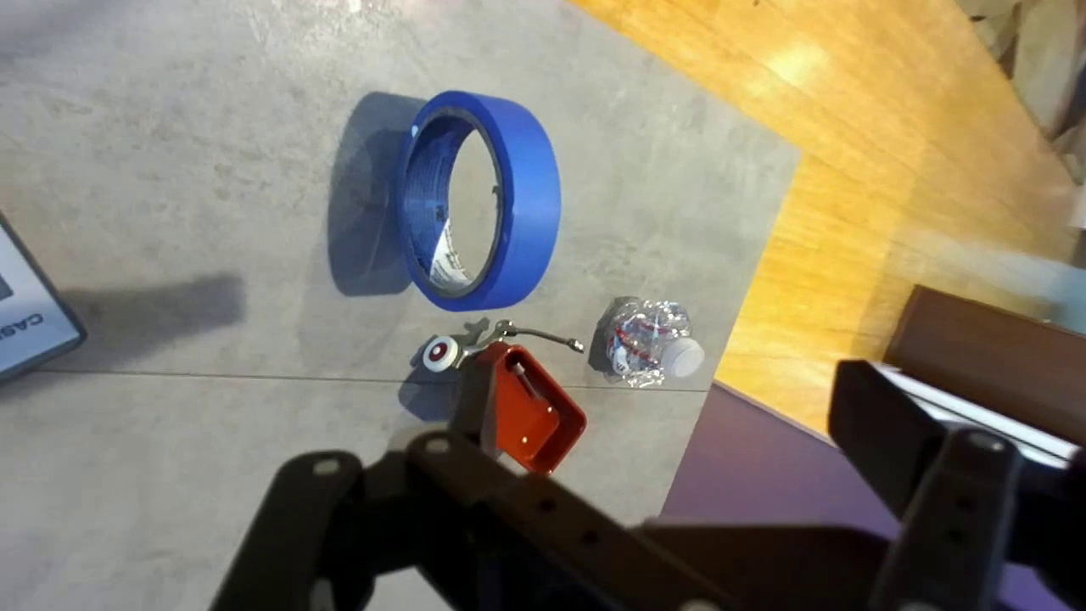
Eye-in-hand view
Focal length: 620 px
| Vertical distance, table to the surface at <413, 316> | 0.0 centimetres. |
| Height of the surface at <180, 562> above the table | 0.0 centimetres. |
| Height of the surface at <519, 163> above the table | 8.9 centimetres. |
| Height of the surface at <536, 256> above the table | 9.1 centimetres. |
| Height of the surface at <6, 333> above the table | 2.1 centimetres. |
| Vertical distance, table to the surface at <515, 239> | 9.2 centimetres. |
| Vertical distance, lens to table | 28.2 centimetres. |
